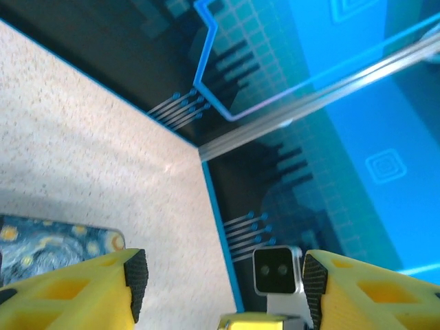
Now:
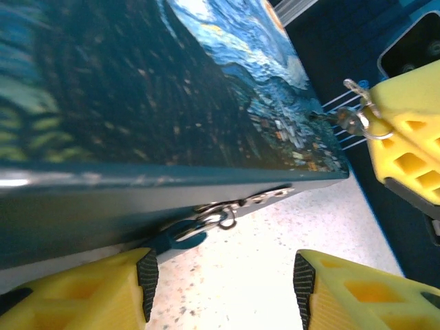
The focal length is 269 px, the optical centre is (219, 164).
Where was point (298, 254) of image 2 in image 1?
on the gripper
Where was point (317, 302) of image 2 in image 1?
on the gripper
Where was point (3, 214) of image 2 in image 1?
on the gripper
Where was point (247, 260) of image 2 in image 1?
out of view
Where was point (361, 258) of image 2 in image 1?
out of view
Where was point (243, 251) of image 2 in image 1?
out of view
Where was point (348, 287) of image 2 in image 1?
on the gripper
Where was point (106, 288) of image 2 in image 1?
on the gripper
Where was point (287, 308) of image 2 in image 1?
out of view
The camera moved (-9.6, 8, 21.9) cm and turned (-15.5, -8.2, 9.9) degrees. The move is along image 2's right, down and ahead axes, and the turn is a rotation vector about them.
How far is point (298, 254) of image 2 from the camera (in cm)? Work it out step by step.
Same point in image 1: it moves with the camera, so can't triangulate
Estimated depth ≈ 8.9 cm
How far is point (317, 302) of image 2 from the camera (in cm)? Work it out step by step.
Same point in image 1: it moves with the camera, so can't triangulate
Estimated depth ≈ 7.2 cm
